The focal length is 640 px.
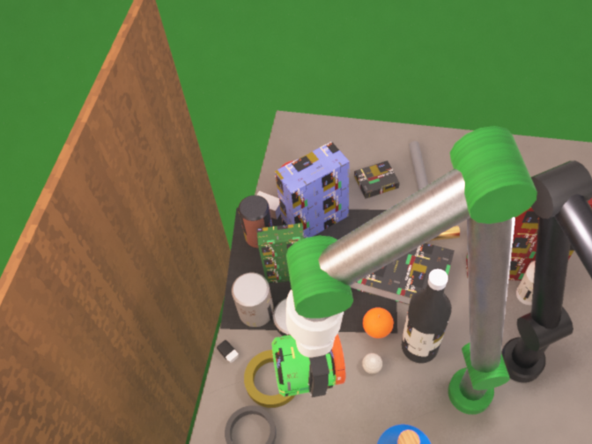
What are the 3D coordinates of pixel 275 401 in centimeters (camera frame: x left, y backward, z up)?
(3.9, -123.0, -34.5)

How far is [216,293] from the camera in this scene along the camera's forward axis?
7.430ft

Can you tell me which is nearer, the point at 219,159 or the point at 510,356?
the point at 510,356

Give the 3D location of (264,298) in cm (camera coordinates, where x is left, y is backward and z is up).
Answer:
(6.1, -125.4, -15.0)

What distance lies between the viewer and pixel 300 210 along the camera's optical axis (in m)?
1.335

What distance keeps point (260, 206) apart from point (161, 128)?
0.388 m

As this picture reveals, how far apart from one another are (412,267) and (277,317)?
30.7 centimetres

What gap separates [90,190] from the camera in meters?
1.250

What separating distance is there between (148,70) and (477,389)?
38.39 inches

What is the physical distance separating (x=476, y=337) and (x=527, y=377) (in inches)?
13.79

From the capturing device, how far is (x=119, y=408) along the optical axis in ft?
4.992

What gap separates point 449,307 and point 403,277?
0.224m

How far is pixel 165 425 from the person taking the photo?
1876 millimetres

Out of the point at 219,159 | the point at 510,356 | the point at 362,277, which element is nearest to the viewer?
the point at 362,277

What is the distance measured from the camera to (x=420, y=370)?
4.157 ft

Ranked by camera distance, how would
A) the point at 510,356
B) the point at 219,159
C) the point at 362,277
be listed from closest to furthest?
the point at 362,277
the point at 510,356
the point at 219,159

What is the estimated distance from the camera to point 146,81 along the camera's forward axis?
1451 millimetres

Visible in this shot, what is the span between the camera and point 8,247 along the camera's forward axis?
2.559 meters

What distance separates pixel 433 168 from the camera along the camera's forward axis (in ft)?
5.030

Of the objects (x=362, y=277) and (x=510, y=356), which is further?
(x=510, y=356)

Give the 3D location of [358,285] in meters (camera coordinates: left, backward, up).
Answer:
(-0.134, -1.353, -0.136)

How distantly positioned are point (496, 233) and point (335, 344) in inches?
13.98
